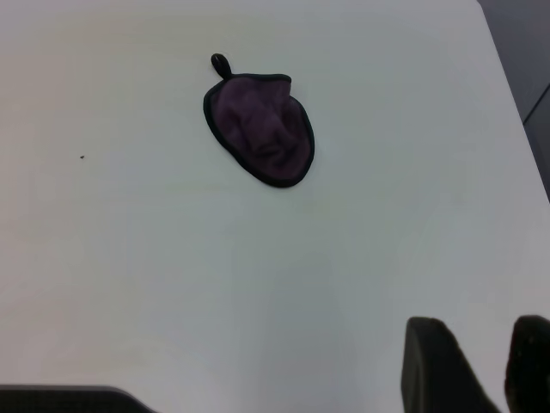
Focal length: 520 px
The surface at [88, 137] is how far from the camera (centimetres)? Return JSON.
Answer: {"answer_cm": 59.1}
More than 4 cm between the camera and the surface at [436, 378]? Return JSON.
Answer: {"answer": true}
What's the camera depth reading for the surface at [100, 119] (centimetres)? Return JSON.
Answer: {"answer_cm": 60.6}
